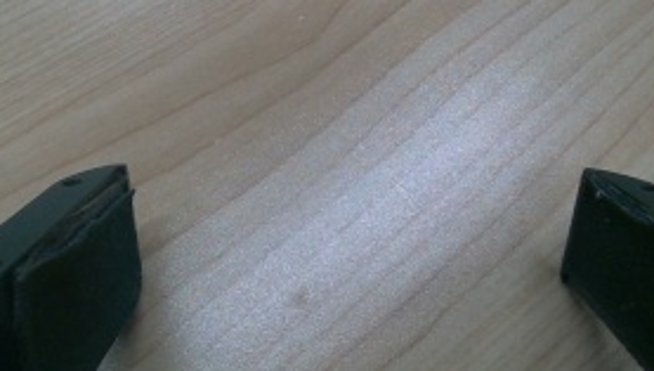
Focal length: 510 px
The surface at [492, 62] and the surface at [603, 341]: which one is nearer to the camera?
The surface at [603, 341], it seems.
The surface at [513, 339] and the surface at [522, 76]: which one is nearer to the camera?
The surface at [513, 339], it seems.
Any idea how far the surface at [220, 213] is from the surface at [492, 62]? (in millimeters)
Close to 75 millimeters.
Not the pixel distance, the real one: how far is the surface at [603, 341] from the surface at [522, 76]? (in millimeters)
That's roughly 63 millimeters.
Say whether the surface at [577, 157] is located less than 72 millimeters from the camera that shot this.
nope
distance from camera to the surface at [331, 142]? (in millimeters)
It's roughly 115 millimeters from the lens.
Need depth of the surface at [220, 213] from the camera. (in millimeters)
It's 107 millimeters away.
